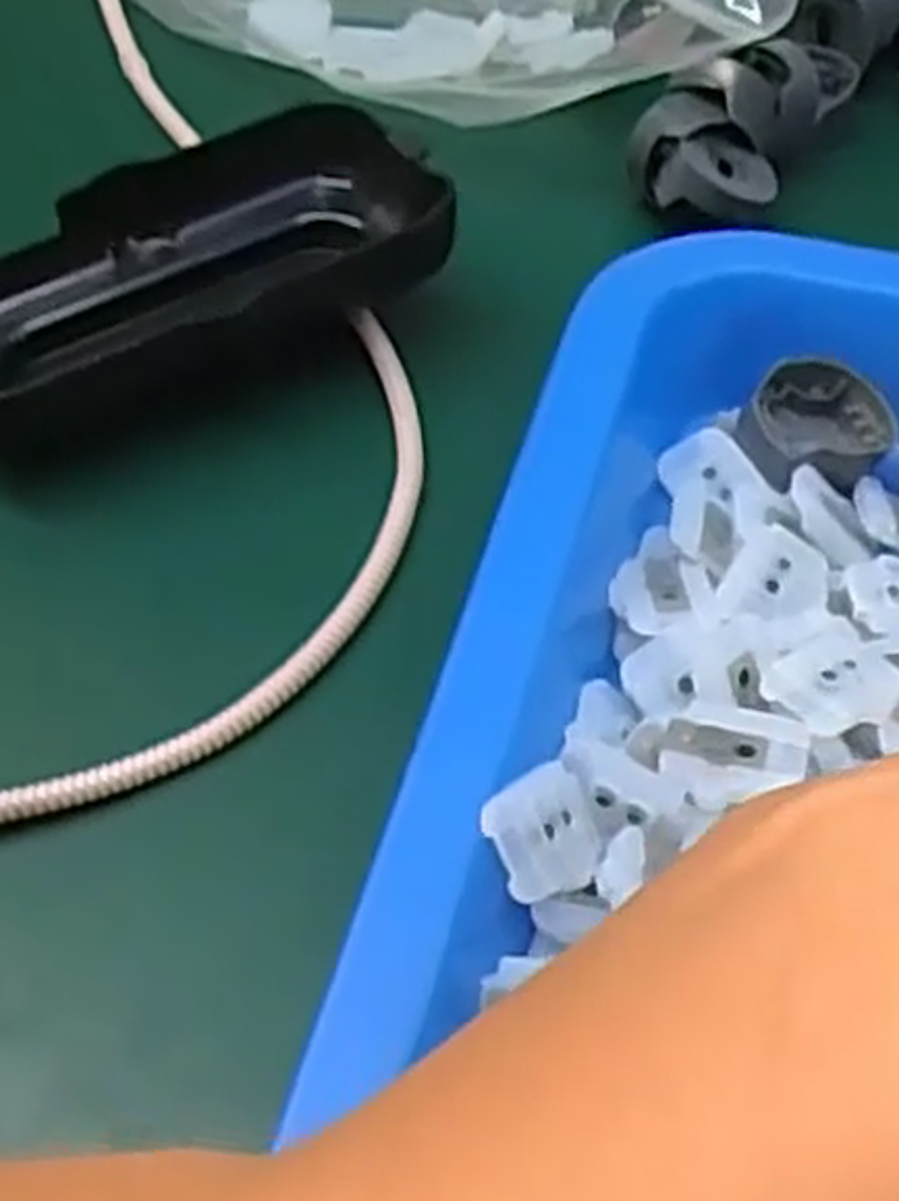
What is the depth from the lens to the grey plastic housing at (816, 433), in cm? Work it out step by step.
Opposite edges: (735, 428), (897, 428)
True size parallel to the image plane ≈ 3.1 cm
Apparent size = 897 − 735 = 162 px
Focal length ≈ 1440 px
Distance from the camera = focal length × true size ÷ apparent size = 1440 × 3.1 ÷ 162 = 27.6 cm
